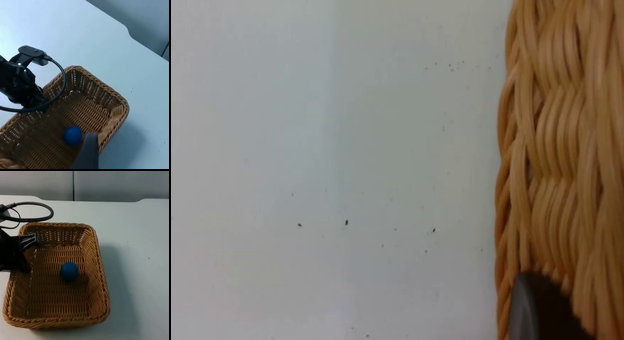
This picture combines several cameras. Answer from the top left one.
To fit around the ball @ <73, 135>, the fingers should spread 4.2 cm.
Straight-line distance, the basket @ <113, 95> to the ball @ <73, 135>: 13.7 cm.
